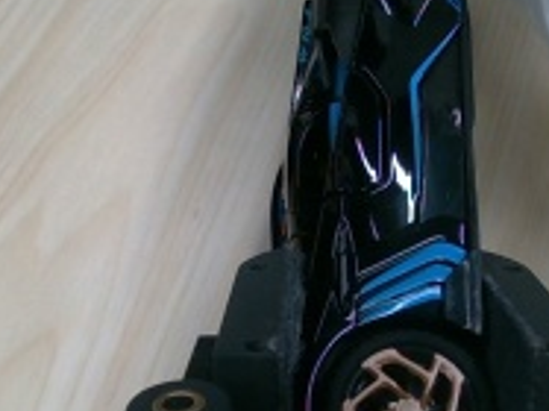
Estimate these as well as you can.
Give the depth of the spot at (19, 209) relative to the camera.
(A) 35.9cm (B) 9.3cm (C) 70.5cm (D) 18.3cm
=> (D)
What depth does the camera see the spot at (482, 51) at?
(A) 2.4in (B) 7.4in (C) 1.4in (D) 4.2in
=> (B)
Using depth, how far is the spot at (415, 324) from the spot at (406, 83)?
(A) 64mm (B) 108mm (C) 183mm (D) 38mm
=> (D)
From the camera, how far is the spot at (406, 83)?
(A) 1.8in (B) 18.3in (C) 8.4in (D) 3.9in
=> (D)
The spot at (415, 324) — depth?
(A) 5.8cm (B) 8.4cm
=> (B)
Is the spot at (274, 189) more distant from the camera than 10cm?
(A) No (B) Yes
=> (B)
